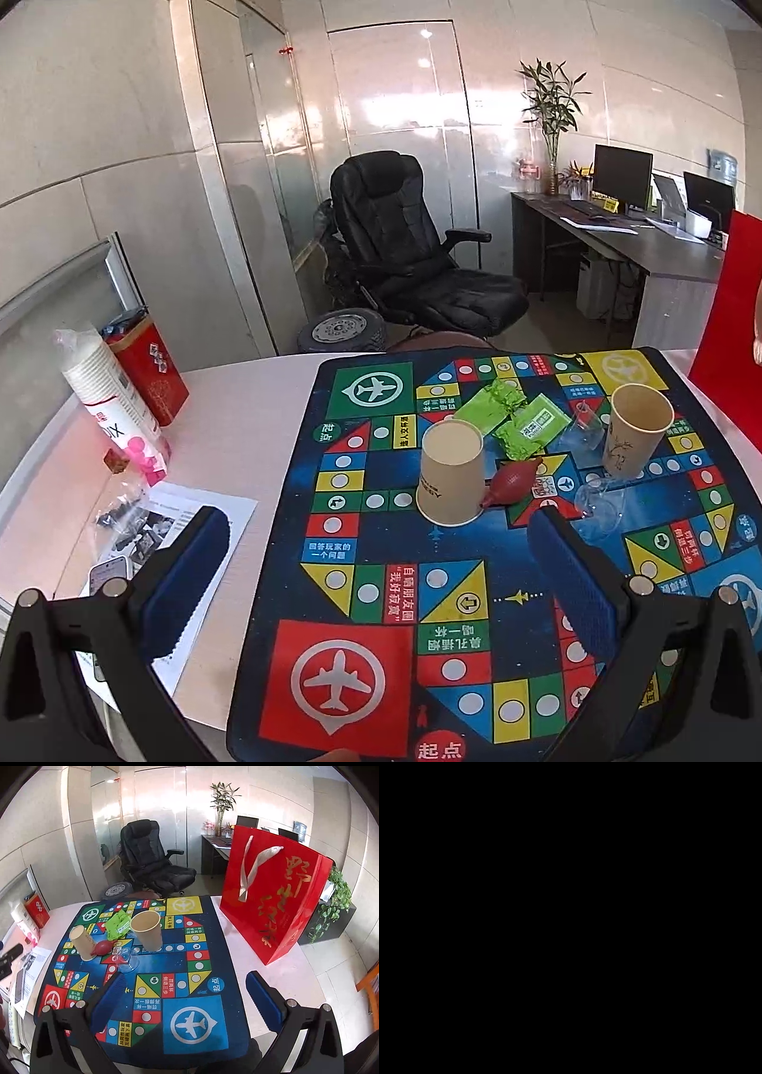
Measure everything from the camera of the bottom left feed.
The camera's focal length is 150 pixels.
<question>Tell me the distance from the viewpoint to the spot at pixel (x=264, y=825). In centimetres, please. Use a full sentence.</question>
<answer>Relative to the camera, the spot at pixel (x=264, y=825) sits at a depth of 180.7 centimetres.</answer>
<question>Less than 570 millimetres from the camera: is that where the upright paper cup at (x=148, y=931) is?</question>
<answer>yes</answer>
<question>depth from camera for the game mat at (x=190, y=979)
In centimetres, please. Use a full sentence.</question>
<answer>The z-distance from the camera to the game mat at (x=190, y=979) is 32.0 centimetres.</answer>
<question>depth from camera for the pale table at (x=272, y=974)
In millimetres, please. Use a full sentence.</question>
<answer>Seen from the camera, the pale table at (x=272, y=974) lies at a depth of 312 millimetres.</answer>
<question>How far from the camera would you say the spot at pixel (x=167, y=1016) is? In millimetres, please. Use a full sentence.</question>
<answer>The spot at pixel (x=167, y=1016) appears at a camera distance of 260 millimetres.</answer>
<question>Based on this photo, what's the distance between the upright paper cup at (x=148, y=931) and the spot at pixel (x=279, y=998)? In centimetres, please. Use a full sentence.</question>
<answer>The distance from the upright paper cup at (x=148, y=931) to the spot at pixel (x=279, y=998) is 28.4 centimetres.</answer>
